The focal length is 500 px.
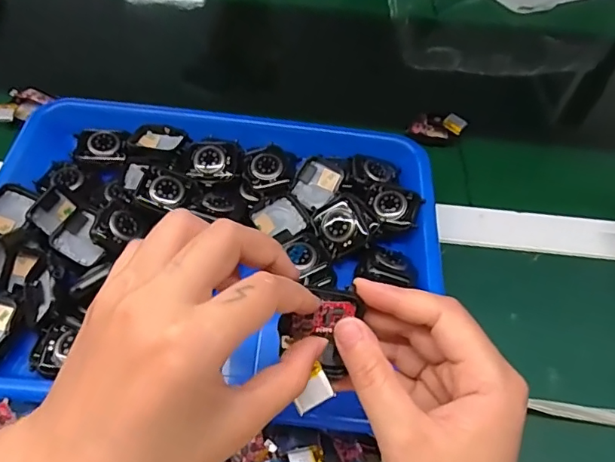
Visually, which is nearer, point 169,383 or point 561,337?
point 169,383

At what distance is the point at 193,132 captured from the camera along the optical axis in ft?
1.349

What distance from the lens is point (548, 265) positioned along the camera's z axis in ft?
1.306

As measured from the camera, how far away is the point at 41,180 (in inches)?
15.18

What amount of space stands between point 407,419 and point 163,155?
0.279 m

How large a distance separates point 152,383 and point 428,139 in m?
0.383

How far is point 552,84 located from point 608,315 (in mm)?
1598

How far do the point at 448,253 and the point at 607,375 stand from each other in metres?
0.135

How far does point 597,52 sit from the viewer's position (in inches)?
31.09

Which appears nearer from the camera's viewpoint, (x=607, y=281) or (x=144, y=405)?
(x=144, y=405)

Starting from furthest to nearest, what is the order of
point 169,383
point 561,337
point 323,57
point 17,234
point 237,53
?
1. point 323,57
2. point 237,53
3. point 561,337
4. point 17,234
5. point 169,383

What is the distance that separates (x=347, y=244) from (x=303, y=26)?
88.2 centimetres

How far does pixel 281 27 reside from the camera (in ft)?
3.528

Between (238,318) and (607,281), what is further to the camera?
(607,281)

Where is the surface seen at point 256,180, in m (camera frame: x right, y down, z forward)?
(-0.039, -0.038, 0.384)

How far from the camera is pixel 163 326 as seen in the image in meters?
0.164

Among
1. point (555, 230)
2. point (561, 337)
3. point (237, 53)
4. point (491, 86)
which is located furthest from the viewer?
point (491, 86)

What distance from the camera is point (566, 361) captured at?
35.8cm

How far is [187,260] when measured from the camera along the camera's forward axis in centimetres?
18.6

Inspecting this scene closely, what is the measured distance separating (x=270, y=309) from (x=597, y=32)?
77.9cm

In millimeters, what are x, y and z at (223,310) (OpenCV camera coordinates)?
(-29, 28, 176)

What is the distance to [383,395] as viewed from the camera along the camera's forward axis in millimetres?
213

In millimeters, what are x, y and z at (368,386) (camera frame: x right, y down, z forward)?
(26, 66, 215)
